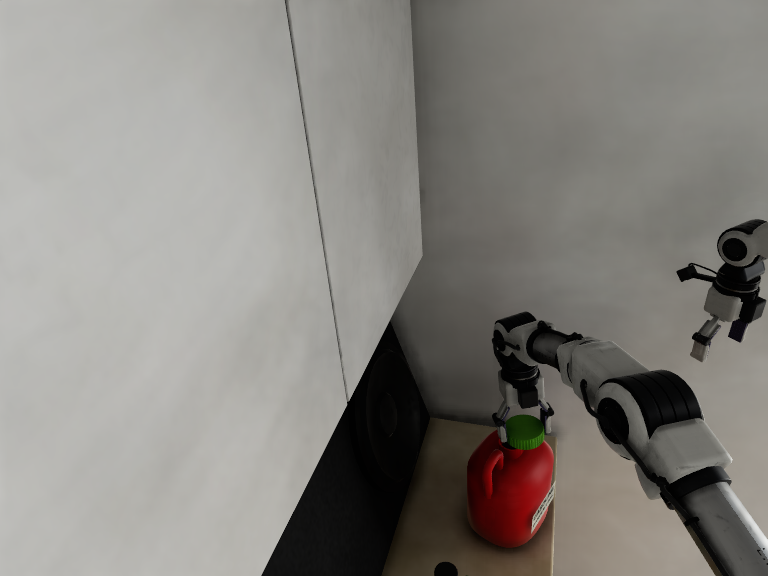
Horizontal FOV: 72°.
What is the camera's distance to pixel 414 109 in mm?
996

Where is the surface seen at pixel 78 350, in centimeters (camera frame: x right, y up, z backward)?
(-18.1, -3.7, -31.5)

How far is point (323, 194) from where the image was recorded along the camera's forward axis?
0.633 metres

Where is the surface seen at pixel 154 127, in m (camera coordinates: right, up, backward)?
(-0.155, 0.109, -0.359)

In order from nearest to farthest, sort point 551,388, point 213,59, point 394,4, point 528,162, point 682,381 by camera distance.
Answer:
point 213,59 → point 682,381 → point 394,4 → point 528,162 → point 551,388

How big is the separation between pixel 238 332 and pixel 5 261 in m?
0.226

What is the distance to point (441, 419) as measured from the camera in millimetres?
1457

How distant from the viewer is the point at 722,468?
0.570m

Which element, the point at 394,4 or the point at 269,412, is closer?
the point at 269,412

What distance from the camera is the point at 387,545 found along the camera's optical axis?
113.5 cm

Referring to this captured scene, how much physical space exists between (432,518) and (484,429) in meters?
0.304

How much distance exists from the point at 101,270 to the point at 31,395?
0.081 metres

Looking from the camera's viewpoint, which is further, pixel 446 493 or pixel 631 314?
pixel 446 493

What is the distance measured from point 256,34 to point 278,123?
81mm

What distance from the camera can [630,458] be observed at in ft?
2.025

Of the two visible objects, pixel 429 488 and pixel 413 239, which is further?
pixel 429 488

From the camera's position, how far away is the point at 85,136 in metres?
0.307

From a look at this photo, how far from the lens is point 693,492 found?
21.85 inches

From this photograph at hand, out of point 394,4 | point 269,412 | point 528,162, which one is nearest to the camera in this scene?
point 269,412

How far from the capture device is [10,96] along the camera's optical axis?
264mm

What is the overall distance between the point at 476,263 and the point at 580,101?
0.403 metres

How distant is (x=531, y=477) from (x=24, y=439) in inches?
37.45

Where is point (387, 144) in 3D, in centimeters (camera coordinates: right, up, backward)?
(0.6, 23.1, -85.5)
